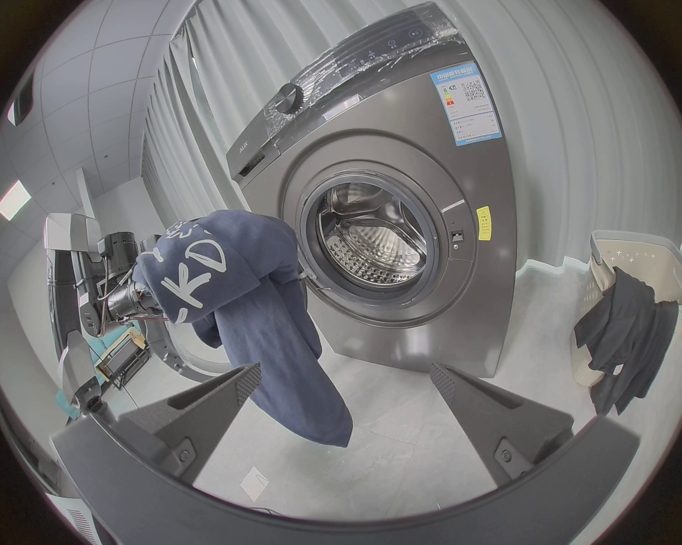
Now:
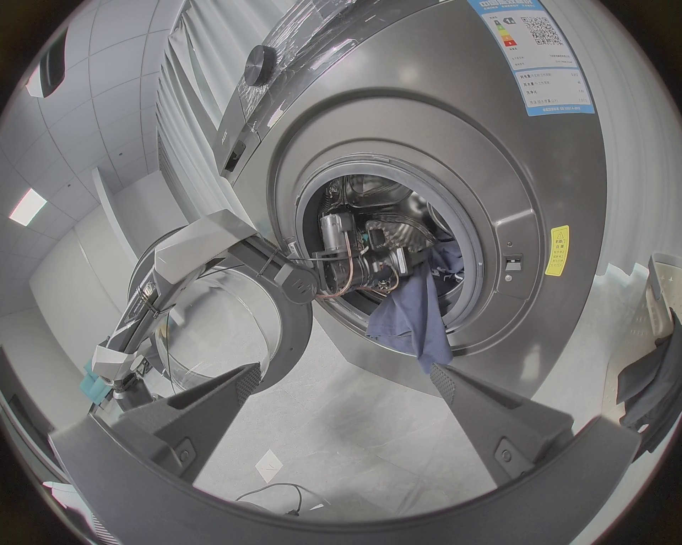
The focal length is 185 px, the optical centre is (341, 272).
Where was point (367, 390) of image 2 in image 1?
[356, 375]
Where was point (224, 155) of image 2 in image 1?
[241, 162]
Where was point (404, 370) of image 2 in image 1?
[389, 353]
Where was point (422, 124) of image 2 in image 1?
[396, 152]
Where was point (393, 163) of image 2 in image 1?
[377, 175]
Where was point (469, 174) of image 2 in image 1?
[423, 181]
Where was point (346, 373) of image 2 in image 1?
[335, 363]
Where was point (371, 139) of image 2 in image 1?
[363, 160]
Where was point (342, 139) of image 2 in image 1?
[344, 159]
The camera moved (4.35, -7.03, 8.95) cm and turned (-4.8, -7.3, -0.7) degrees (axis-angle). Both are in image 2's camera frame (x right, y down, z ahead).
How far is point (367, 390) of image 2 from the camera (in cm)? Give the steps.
In image 1: (356, 375)
Lens distortion: too large to triangulate
Estimated depth ~ 56.3 cm
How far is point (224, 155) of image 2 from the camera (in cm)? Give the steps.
In image 1: (241, 162)
Lens distortion: too large to triangulate
Estimated depth ~ 30.4 cm
